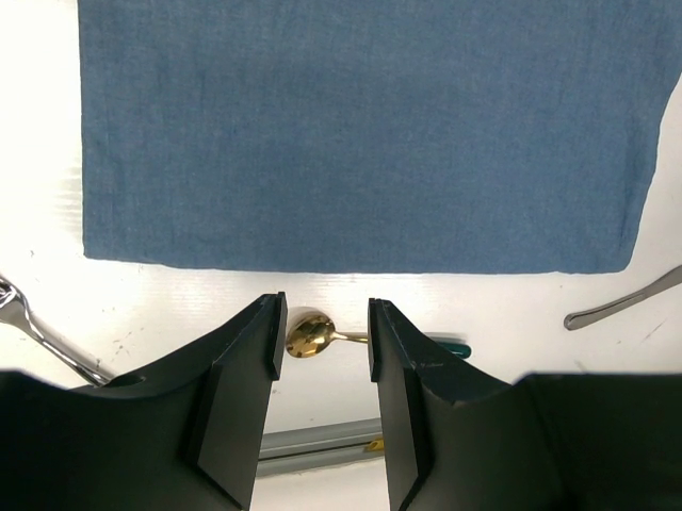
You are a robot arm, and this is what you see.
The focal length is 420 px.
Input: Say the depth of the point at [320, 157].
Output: 29.7 cm
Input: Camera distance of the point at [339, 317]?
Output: 35.5 cm
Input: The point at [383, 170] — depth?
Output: 31.5 cm
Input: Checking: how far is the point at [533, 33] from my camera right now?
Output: 31.6 cm
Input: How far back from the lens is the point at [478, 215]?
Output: 35.3 cm
